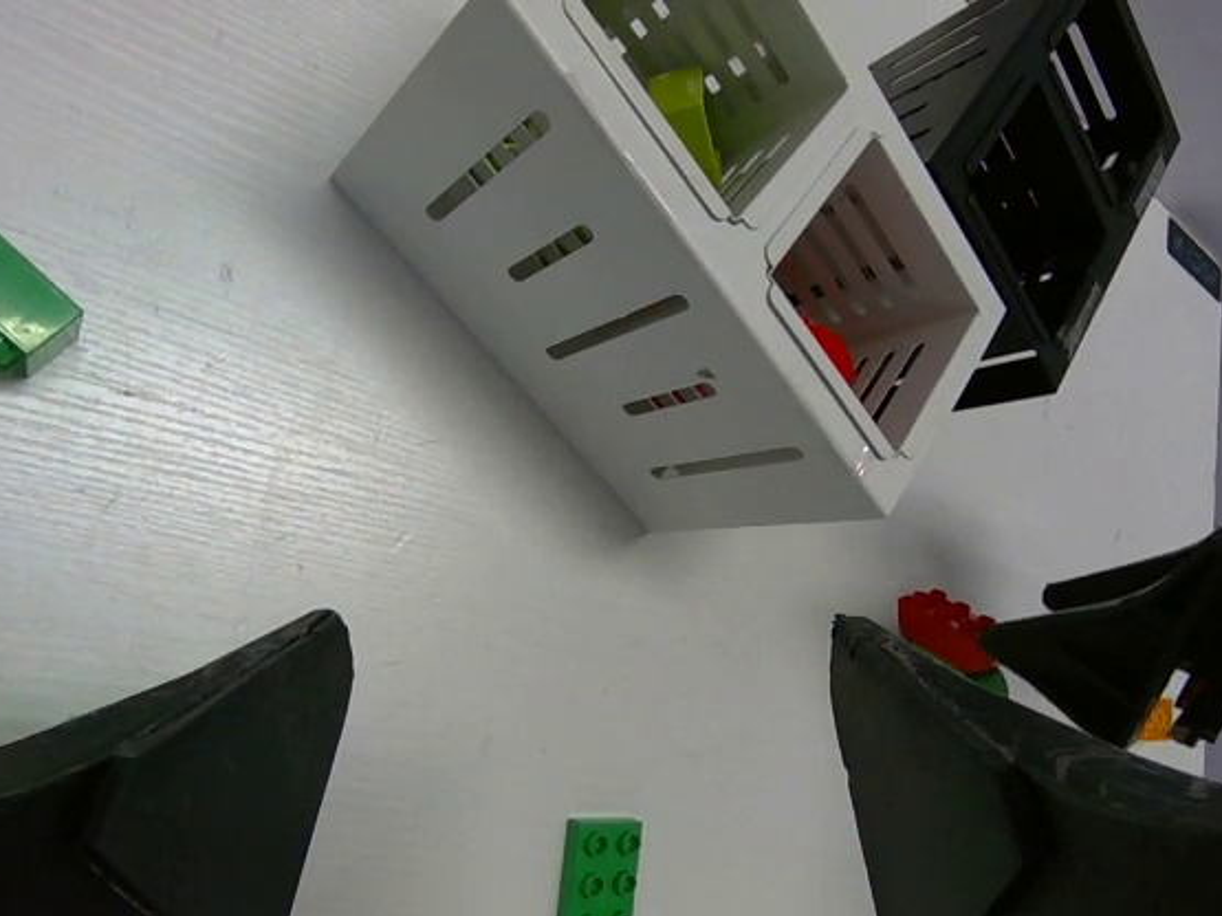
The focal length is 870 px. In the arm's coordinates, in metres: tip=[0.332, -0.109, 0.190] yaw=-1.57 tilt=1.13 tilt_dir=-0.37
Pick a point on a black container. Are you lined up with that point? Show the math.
Black container: pixel (1033, 111)
Where the gripper would land, going straight down: (284, 635)
Gap right in the picture ≈ 0.243 m
Gap up in the picture ≈ 0.212 m
Picture right, in the arm's axes = (cos(yaw), sin(yaw)) = (cos(-1.57), sin(-1.57)) = (0.001, -1.000)
Picture up, in the arm's axes = (-sin(yaw), cos(yaw)) = (1.000, 0.001)
Move = gap right × picture right + gap up × picture up = 0.243 × (0.001, -1.000) + 0.212 × (1.000, 0.001) = (0.212, -0.243) m
New position = tip + move = (0.332, -0.109) + (0.212, -0.243) = (0.544, -0.352) m
Distance to move = √(0.212² + (-0.243)²) = 0.322 m
Lined up (within 0.02 m)? 0.322 ≥ 0.02, so no
